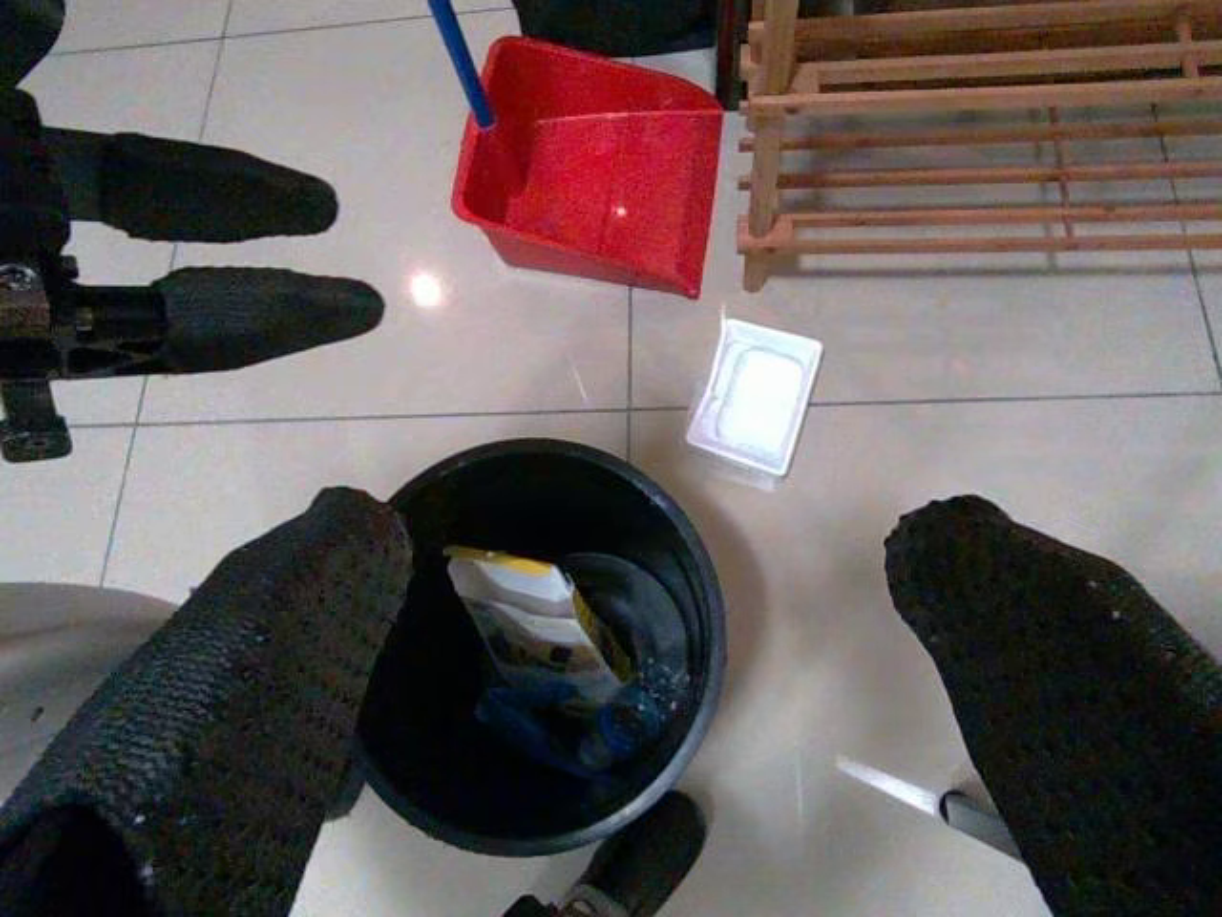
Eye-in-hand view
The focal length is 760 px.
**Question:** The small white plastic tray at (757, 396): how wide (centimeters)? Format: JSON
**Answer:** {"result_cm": 9.9}

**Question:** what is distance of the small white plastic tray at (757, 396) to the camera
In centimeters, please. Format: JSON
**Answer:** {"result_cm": 74.2}

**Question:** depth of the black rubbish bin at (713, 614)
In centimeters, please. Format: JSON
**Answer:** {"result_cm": 46.4}

